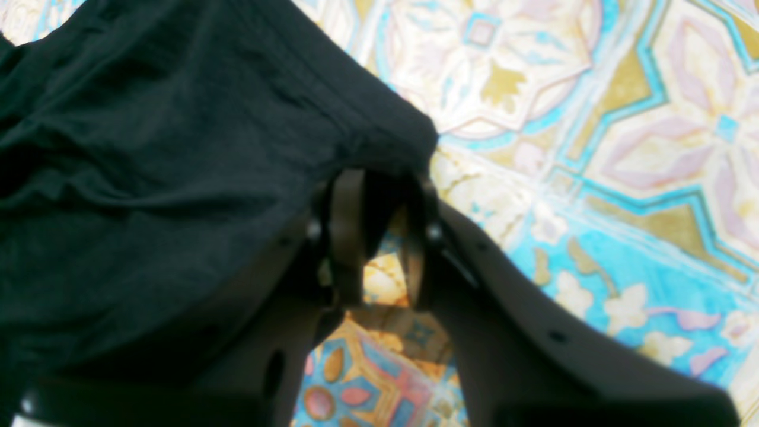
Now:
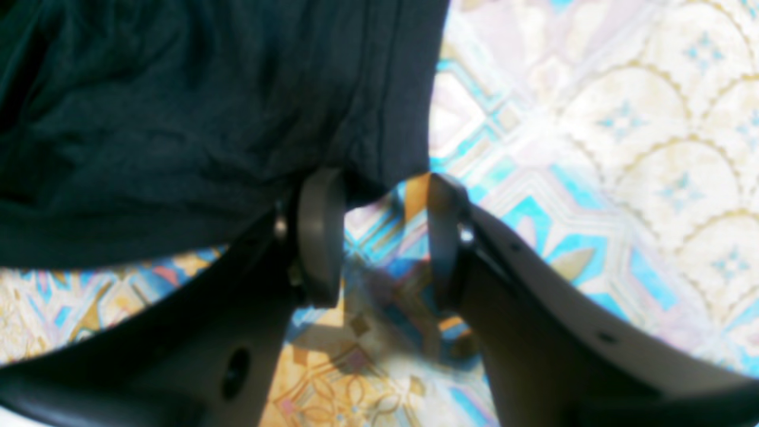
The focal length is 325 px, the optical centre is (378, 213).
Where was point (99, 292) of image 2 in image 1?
out of view
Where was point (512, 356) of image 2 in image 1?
on the gripper
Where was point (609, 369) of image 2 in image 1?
on the gripper
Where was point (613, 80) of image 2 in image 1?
hidden
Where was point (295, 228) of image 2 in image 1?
on the gripper
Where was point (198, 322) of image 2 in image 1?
on the gripper
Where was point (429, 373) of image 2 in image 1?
out of view
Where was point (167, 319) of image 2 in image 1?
on the gripper
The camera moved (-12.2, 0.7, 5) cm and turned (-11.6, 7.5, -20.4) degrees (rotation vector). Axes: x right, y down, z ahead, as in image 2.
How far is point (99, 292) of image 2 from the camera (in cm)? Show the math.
Match in image 1: out of view, so can't triangulate
Depth by eye ≈ 16.3 cm
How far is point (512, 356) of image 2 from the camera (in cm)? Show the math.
Match in image 1: it moves with the camera, so can't triangulate
Depth by eye ≈ 7.3 cm
